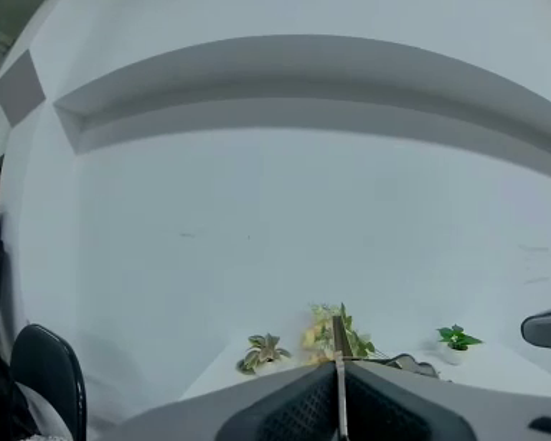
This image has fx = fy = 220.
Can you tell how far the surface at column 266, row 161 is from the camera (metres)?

0.544

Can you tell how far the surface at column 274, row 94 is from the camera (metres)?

0.558

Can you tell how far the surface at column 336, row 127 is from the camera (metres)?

0.514

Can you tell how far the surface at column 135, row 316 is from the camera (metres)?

0.597

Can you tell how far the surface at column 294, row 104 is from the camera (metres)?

0.543

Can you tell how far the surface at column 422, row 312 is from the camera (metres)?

0.425

